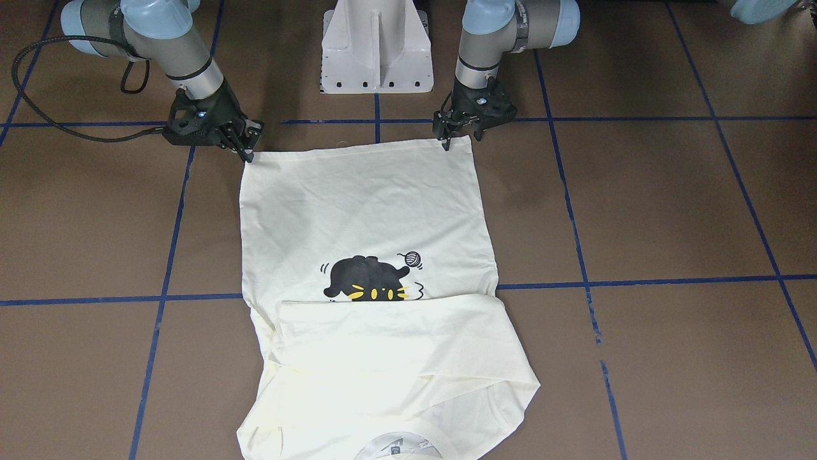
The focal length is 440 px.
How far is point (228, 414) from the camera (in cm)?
73.4
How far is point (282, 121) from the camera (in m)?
0.988
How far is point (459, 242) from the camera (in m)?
0.881
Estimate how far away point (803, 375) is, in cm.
80.6
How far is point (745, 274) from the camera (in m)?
0.884
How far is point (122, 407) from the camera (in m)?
0.727
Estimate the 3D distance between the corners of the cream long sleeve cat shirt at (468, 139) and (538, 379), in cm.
51.7
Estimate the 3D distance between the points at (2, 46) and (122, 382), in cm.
86.7
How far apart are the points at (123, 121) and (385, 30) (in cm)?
60.8
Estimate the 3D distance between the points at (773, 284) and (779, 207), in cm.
19.4
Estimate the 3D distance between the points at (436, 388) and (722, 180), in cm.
78.1
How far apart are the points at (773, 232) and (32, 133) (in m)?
1.582
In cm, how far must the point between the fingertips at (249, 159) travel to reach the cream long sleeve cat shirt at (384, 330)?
42.6
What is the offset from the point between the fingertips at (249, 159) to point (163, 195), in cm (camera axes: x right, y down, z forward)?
-18.4, 6.9, 2.6
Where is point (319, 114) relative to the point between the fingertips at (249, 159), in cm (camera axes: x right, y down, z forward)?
11.0, -12.6, 13.7
